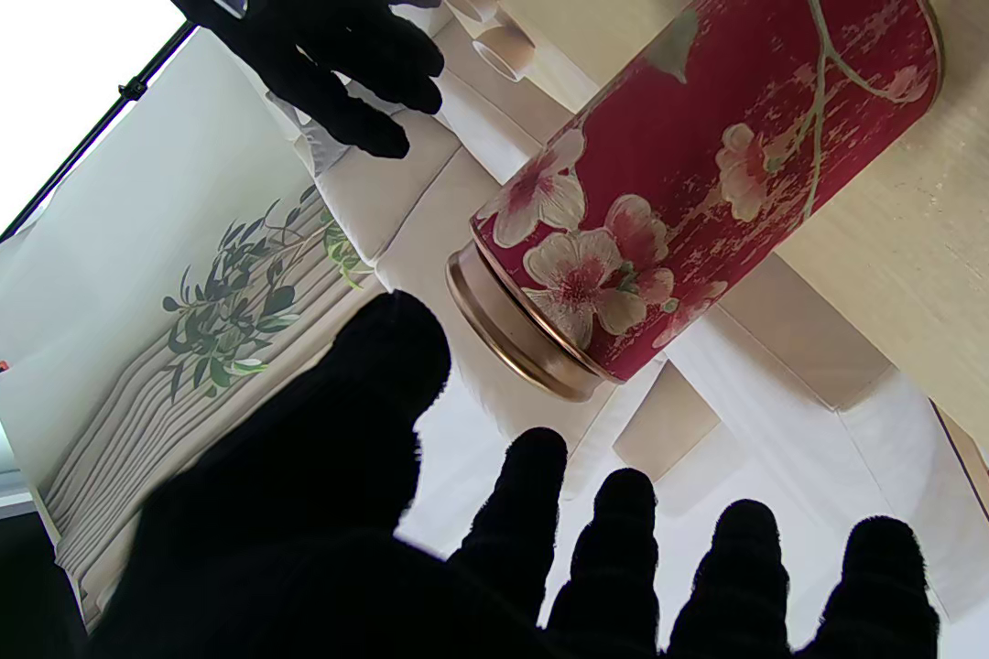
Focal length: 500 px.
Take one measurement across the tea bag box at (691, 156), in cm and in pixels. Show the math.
Real span ≈ 9.2 cm
Endpoints: (616, 74), (774, 247)
Span in the image = √((774 − 616)² + (247 − 74)²) = 234 px
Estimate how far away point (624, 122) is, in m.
0.184
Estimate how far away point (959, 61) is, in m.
0.168
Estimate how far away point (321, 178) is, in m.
0.773
